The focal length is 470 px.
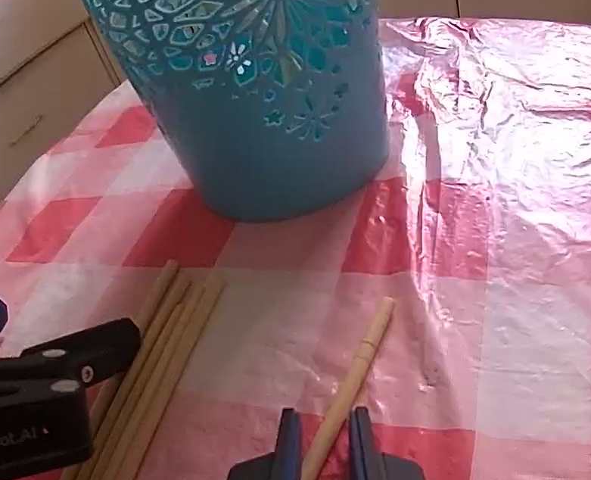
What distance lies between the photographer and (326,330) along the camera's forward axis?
0.15 m

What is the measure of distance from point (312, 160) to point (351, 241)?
1.42 inches

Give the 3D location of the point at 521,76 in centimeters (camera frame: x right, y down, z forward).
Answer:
(13.3, -10.4, 24.7)

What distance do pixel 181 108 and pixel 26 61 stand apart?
4.260 feet

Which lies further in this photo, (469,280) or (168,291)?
(168,291)

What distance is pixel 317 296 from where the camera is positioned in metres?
0.17

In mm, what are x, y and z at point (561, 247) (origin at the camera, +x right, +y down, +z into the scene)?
(97, 0, 152)

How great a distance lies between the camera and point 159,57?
15.0 centimetres

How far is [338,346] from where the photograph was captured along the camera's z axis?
0.15 m

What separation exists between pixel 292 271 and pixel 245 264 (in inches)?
0.87

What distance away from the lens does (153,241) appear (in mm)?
222

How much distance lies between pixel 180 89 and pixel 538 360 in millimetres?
150

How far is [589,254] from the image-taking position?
0.15 meters

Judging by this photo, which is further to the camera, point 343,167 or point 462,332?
point 343,167

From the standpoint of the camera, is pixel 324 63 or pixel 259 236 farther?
pixel 259 236

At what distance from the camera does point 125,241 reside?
0.23m

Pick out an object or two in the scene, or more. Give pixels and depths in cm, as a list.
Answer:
- teal basket (252, 32): 14.2 cm
- single chopstick (354, 369): 14.0 cm

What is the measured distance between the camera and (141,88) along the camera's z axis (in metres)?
0.17
